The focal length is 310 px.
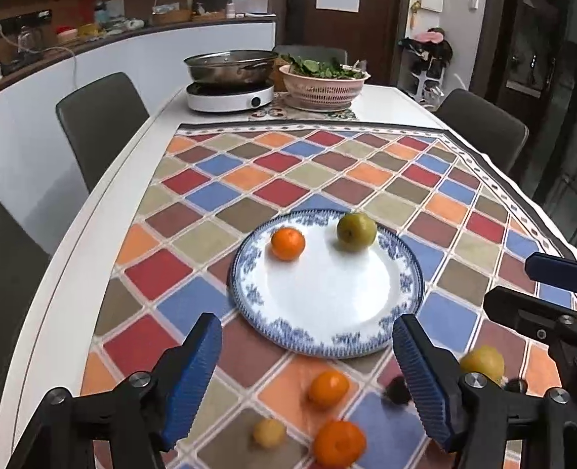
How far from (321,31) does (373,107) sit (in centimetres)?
160.7

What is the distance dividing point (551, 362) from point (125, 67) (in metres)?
2.041

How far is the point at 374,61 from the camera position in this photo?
2.168m

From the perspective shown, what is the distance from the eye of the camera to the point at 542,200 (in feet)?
3.982

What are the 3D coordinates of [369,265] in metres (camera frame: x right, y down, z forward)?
(0.097, 0.038, 0.367)

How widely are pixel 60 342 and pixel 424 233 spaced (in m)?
0.495

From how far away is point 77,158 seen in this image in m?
0.646

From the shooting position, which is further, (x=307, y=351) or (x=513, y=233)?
(x=513, y=233)

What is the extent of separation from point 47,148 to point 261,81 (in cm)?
82.5

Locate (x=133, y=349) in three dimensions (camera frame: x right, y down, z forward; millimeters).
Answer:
(-159, 115, 273)

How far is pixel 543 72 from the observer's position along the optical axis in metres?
1.777

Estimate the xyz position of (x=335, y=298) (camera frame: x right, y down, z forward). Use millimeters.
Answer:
(51, 69, 330)

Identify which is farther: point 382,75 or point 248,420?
point 382,75

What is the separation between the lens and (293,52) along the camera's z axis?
1.229 meters

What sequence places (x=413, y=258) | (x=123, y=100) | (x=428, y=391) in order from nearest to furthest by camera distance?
(x=428, y=391) → (x=413, y=258) → (x=123, y=100)

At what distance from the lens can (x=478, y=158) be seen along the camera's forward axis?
25.68 inches

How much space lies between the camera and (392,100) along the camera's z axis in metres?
0.977

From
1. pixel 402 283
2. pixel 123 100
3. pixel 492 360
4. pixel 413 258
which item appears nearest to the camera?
pixel 492 360

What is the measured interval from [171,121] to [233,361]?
685 millimetres

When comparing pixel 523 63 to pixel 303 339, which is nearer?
pixel 303 339

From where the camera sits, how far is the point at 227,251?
0.386m

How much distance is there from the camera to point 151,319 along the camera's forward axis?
0.303 metres

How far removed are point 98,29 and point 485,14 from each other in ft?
7.942
